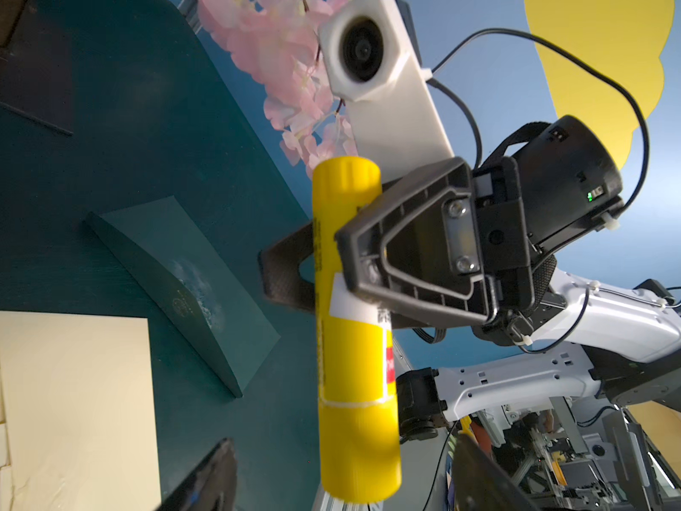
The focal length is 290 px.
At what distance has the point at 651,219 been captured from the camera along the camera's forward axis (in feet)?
1.782

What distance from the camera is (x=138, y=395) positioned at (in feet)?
0.771

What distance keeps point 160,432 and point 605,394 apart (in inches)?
20.12

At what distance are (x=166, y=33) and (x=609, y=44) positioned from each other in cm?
71.7

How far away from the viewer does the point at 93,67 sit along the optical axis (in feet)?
1.128

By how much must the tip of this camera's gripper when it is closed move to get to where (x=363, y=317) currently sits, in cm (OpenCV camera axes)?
(0.6, -3.6, 0.4)

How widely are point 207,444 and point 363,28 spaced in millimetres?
319

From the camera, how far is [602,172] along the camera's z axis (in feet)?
0.545

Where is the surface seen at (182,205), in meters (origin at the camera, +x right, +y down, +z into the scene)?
(-0.195, -0.056, 0.362)

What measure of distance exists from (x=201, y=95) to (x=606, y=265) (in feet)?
2.768

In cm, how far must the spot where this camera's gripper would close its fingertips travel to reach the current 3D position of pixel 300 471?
30.7

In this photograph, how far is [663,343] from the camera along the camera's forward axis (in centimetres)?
30.1

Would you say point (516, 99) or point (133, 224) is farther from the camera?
point (516, 99)

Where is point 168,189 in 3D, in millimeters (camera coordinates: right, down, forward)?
(-208, -73, 356)

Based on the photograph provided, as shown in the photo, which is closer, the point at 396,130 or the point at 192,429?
the point at 396,130

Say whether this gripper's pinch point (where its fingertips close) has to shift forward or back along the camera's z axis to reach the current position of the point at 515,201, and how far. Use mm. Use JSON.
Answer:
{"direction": "forward", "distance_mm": 38}

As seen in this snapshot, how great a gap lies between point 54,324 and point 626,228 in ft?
2.828

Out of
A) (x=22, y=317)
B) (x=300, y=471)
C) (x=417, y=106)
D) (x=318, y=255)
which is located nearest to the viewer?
(x=318, y=255)

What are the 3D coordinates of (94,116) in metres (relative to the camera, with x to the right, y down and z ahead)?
(-0.261, -0.138, 0.319)

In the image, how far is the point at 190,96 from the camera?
46.6 centimetres

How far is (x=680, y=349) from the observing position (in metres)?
0.302

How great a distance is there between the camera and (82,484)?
7.37 inches

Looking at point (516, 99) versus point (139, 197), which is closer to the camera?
point (139, 197)

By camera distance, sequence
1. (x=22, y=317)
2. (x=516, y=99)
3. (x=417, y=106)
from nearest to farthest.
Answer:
(x=417, y=106), (x=22, y=317), (x=516, y=99)

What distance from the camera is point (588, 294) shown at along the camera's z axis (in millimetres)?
286

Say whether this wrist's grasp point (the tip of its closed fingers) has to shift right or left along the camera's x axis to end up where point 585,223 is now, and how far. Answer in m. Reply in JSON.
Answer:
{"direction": "right", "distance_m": 0.150}

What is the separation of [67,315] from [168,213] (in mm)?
148
